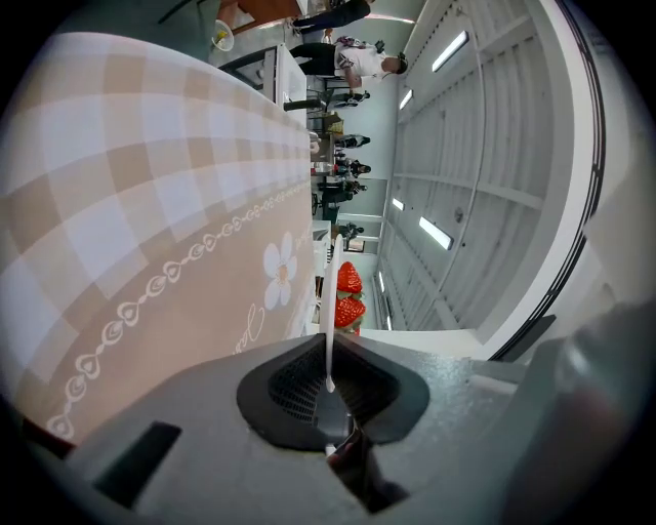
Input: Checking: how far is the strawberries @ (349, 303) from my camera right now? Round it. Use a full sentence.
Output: Seen from the camera, the strawberries @ (349, 303) lie at a depth of 15 centimeters.
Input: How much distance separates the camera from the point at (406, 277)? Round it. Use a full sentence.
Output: The camera's distance to the point at (406, 277) comes out to 414 centimeters.
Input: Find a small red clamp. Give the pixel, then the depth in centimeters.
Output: I can't find the small red clamp in this picture.
